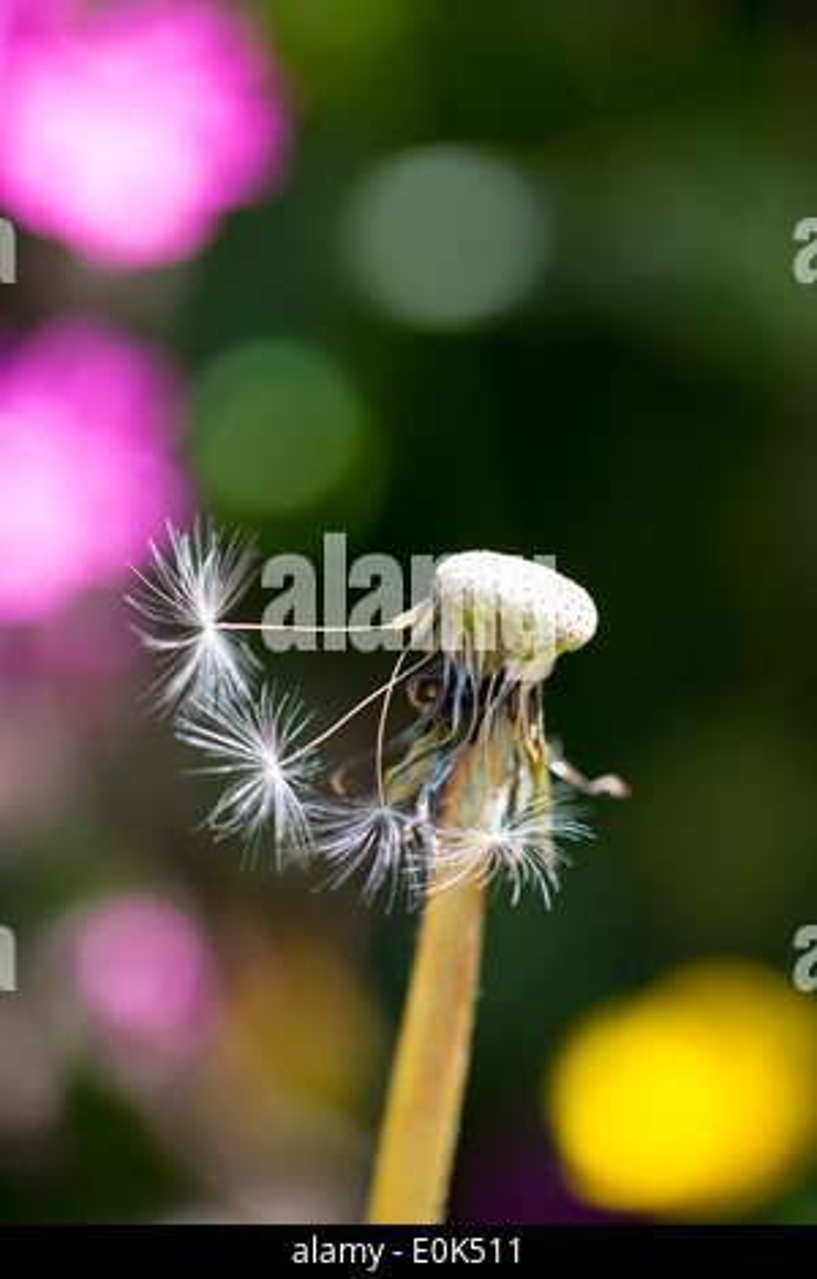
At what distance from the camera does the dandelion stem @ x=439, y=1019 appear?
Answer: Around 14.6 centimeters.
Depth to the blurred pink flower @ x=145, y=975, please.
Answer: Around 28.6 centimeters.
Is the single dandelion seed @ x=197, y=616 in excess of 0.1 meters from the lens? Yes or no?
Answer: Yes.
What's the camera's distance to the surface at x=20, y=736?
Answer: Around 29.9 centimeters.
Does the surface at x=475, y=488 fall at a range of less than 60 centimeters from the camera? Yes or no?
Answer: Yes.
